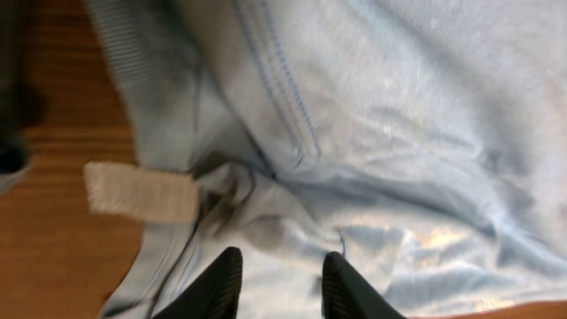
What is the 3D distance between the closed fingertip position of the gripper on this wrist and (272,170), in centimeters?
5.0

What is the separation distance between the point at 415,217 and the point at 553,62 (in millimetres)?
94

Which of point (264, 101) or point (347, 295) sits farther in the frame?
point (264, 101)

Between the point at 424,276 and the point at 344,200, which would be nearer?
the point at 344,200

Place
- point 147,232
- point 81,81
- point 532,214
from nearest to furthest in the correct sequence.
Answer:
point 81,81 → point 147,232 → point 532,214

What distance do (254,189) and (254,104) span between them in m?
0.041

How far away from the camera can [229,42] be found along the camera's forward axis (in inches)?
4.10

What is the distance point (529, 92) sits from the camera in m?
0.131

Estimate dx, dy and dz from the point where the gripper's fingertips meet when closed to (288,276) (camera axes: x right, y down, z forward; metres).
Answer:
(0.003, 0.035, 0.074)

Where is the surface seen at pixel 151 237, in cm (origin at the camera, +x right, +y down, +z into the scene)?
(-6.8, 4.0, 14.6)

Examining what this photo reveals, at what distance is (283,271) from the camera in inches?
6.57

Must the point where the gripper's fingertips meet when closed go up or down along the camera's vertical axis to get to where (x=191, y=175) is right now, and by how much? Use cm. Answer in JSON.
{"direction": "up", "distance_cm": 2.7}

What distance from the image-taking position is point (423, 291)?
0.652 ft

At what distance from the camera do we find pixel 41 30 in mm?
96

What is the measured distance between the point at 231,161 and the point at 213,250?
0.053m

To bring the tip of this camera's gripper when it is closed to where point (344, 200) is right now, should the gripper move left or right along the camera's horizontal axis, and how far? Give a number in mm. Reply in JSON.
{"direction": "right", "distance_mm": 32}

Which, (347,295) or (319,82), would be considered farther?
(319,82)

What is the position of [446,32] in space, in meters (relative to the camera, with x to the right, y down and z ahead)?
(0.064, -0.050, 0.112)

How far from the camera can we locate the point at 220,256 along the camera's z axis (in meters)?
0.084

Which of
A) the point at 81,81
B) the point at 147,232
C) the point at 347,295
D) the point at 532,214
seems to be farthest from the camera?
the point at 532,214

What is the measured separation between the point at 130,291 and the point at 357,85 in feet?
0.544

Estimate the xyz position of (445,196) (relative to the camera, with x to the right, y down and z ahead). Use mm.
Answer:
(89, 20, 159)

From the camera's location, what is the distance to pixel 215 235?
5.80 inches

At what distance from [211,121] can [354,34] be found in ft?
0.218

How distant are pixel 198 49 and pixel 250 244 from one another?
98 mm

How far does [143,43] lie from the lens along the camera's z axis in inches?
4.00

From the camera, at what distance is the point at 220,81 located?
11.1 centimetres
